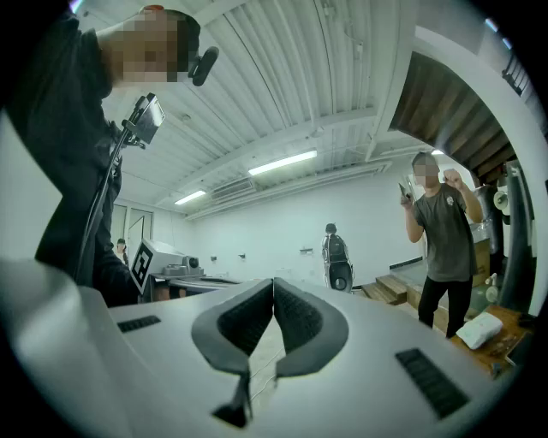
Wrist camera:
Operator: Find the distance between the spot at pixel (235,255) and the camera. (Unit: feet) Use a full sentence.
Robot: As far as I can tell, the spot at pixel (235,255) is 11.6 feet from the camera.
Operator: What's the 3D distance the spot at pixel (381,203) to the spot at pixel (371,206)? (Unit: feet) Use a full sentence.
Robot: Taking depth into account, the spot at pixel (381,203) and the spot at pixel (371,206) are 0.9 feet apart.
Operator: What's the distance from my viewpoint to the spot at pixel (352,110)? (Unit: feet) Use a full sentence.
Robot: In this image, the depth of the spot at pixel (352,110) is roughly 4.6 feet.
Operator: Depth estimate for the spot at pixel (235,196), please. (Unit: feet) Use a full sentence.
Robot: As far as I can tell, the spot at pixel (235,196) is 10.8 feet from the camera.
